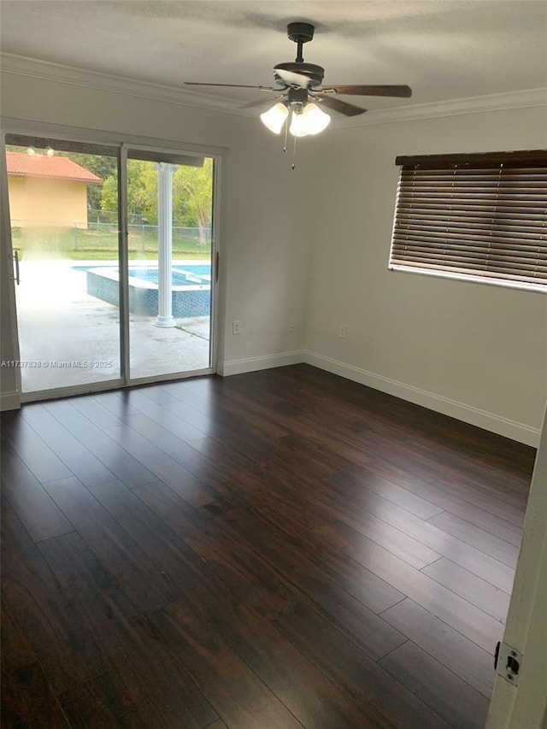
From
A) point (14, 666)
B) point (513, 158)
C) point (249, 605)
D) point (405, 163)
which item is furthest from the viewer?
point (405, 163)

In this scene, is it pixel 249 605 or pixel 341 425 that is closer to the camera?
pixel 249 605

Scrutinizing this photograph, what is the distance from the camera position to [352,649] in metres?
1.96

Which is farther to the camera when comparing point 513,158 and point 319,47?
point 513,158

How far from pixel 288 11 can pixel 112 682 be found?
2.81 meters

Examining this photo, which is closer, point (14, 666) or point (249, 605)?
point (14, 666)

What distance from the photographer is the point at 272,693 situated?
175 centimetres

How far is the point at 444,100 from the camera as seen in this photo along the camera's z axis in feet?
12.8

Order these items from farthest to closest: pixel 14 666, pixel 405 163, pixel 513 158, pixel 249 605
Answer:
pixel 405 163 → pixel 513 158 → pixel 249 605 → pixel 14 666

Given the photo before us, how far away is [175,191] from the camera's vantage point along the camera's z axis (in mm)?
4504

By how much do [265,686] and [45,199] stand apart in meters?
3.56

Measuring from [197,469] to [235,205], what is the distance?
2600mm

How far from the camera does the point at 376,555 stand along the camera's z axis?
8.25 feet

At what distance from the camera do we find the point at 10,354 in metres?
3.88

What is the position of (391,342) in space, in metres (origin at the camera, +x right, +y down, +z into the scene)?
(1.09, -0.20, 4.77)

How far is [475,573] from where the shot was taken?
243 cm

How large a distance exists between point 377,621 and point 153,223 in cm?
355

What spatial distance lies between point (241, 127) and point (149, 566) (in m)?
3.78

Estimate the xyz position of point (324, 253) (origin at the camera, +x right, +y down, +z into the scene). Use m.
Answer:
(0.52, -1.13, 5.28)

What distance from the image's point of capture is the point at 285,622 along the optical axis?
6.78ft

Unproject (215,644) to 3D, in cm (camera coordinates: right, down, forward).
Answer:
(-22, 105, 194)

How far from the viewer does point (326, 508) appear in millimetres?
2893

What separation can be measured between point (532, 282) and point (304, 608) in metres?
2.83
